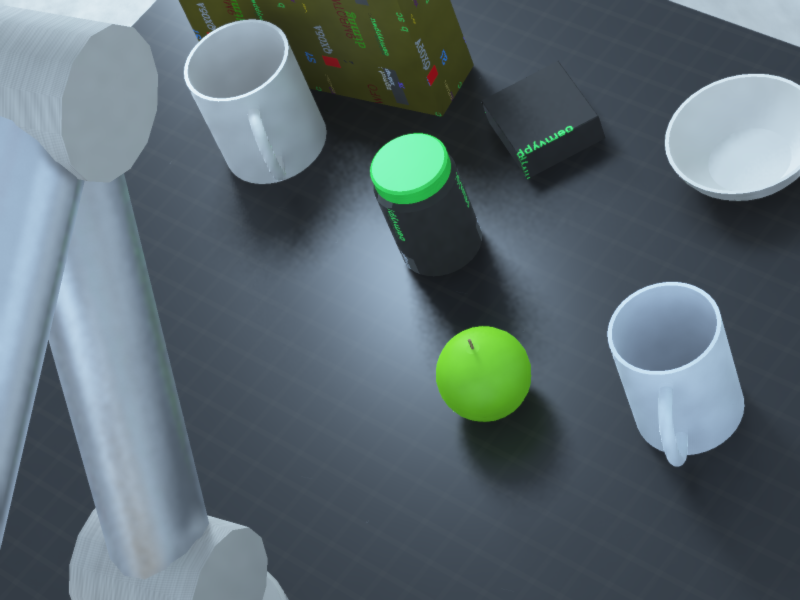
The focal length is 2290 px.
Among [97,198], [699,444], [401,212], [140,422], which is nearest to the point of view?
[97,198]

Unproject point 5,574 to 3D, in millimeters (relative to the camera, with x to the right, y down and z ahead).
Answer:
(-304, 212, 1765)

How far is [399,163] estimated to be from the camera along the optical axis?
5.793 feet

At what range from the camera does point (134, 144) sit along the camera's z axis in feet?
4.459

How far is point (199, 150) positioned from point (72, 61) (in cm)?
69.7

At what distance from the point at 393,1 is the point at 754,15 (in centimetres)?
65.5

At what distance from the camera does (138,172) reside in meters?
1.994

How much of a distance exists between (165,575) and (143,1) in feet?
6.580

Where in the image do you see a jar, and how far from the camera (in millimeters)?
(425, 205), 1757 millimeters

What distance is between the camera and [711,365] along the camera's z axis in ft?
5.229

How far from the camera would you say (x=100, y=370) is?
1.433m

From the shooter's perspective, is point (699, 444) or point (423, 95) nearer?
point (699, 444)

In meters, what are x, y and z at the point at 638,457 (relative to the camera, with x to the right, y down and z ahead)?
(0.174, 0.115, 1.670)

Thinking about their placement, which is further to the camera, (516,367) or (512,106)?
(512,106)

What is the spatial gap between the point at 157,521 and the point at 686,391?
0.380 metres

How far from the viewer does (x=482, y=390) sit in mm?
1679

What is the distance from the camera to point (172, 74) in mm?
2059

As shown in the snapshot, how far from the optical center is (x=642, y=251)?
178.6 centimetres
